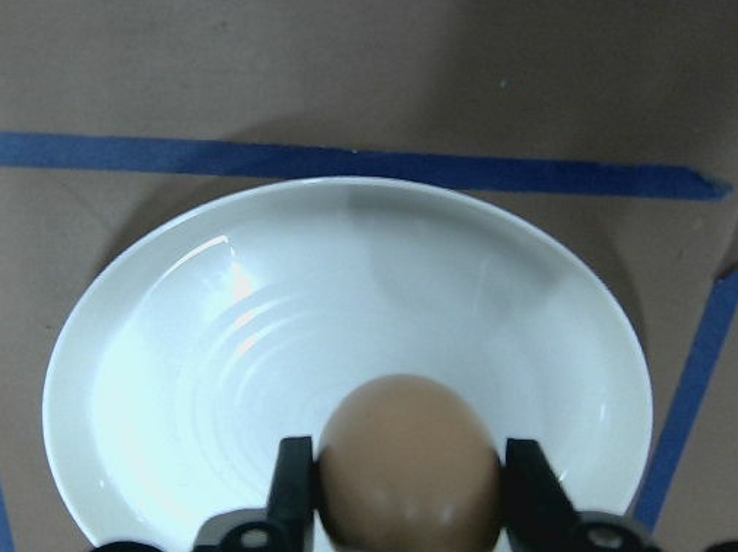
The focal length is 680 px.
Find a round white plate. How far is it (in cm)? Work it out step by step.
Position in the image: (217, 345)
Endpoints: (44, 391), (631, 327)
Size in the image = √((631 − 44)² + (391 − 327)²) = 590 px
True size ≈ 16.8 cm
Distance = focal length × true size / size in the image = 680 × 16.8 / 590 = 19.4 cm
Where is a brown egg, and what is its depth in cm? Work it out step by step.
Position in the image: (408, 456)
Endpoints: (322, 490), (497, 485)
Size in the image = √((497 − 322)² + (490 − 485)²) = 175 px
True size ≈ 3.6 cm
Distance = focal length × true size / size in the image = 680 × 3.6 / 175 = 14.0 cm
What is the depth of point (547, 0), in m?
0.165
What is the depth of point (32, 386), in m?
0.220
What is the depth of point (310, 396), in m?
0.214
